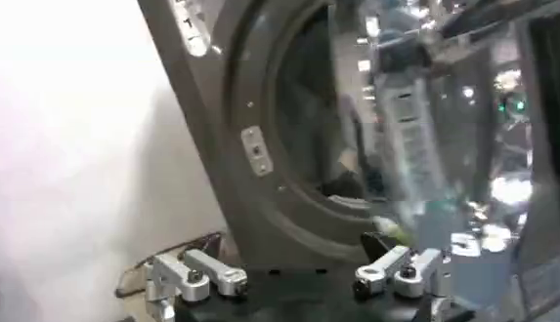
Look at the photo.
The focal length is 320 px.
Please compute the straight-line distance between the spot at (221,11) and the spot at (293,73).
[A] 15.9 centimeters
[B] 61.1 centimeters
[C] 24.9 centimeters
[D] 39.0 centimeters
A
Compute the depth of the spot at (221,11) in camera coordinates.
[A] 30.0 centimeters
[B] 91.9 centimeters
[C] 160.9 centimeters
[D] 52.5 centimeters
D
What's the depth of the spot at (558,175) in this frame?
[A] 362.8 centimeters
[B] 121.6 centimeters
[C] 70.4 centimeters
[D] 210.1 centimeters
C
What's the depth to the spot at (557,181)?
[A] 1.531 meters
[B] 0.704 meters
B
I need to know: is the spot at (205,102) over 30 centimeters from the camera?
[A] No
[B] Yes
B
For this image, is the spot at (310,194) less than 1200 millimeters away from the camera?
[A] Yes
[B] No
A
